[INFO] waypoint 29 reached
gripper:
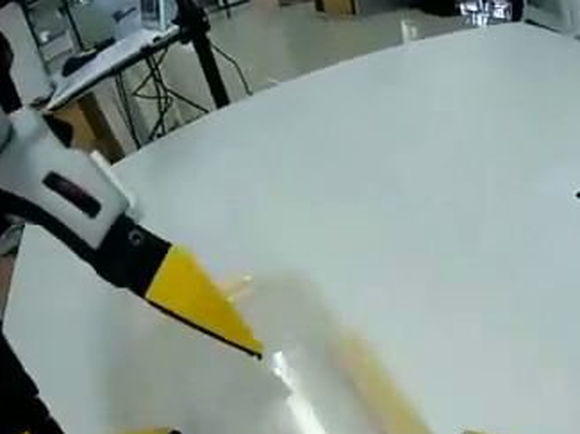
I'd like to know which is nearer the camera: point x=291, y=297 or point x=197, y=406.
point x=197, y=406
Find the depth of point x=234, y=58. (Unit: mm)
3580
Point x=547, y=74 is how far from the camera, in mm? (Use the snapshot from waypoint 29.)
493
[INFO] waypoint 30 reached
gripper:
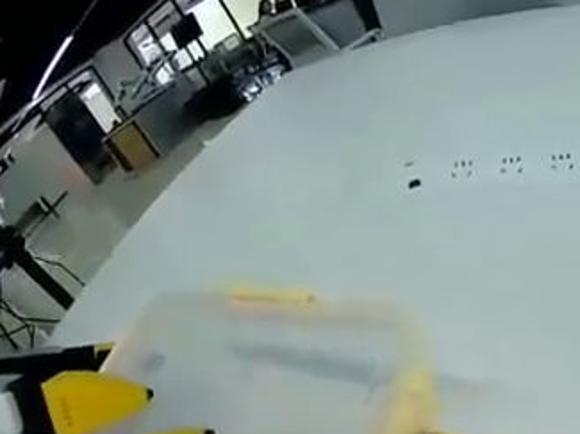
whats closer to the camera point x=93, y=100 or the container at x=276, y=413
container at x=276, y=413
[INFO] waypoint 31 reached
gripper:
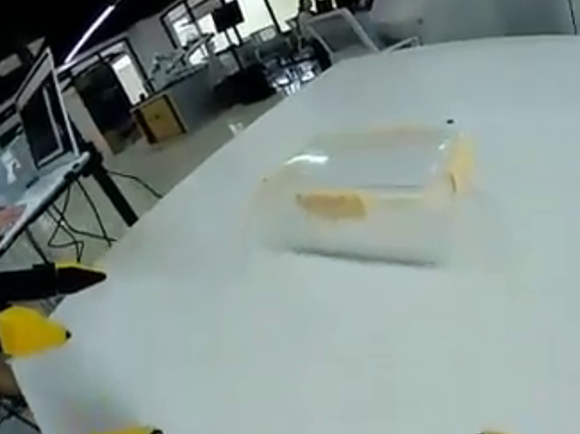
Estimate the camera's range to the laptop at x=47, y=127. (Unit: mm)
693
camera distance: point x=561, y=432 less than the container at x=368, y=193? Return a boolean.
true
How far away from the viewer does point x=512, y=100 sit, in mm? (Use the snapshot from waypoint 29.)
433
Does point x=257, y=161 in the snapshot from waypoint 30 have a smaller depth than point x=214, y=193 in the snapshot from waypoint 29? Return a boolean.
false
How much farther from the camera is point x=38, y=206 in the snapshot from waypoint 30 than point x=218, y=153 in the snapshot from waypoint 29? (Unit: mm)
4281
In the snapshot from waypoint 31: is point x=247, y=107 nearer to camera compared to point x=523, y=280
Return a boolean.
false
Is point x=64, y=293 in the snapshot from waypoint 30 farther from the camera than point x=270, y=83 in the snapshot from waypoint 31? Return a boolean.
false
